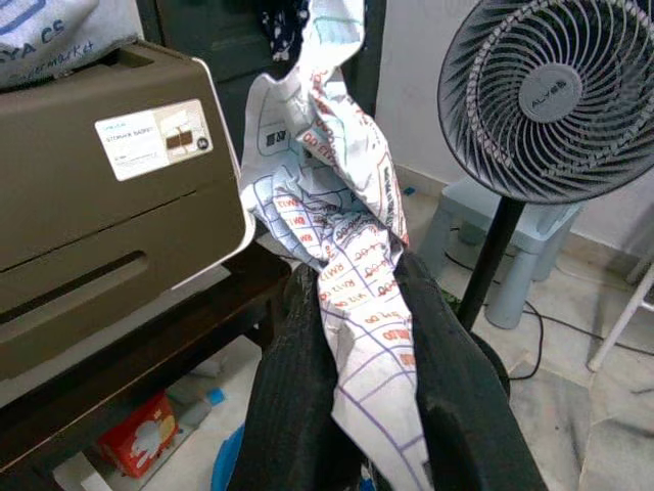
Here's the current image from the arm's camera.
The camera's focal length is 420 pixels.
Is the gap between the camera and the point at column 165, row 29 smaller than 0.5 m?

Nope

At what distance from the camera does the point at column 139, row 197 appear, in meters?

The camera is 0.366 m from the point at column 139, row 197.

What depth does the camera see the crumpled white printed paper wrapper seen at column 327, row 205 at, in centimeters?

It's about 8.6 cm away.

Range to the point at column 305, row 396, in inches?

I'd estimate 2.4 in.

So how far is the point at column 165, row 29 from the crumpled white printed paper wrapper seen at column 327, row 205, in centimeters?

~89.7 cm

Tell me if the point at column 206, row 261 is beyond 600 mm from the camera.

Nope

